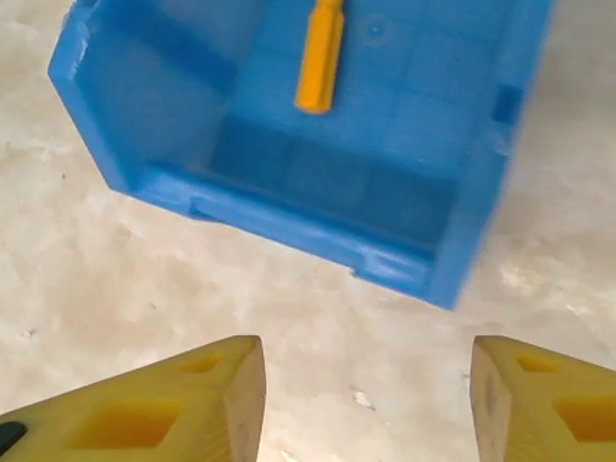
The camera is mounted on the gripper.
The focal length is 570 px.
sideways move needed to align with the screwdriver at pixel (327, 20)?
Left: 18 mm
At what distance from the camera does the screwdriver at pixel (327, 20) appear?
273 mm
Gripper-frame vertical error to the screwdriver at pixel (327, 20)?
Up: 10 mm
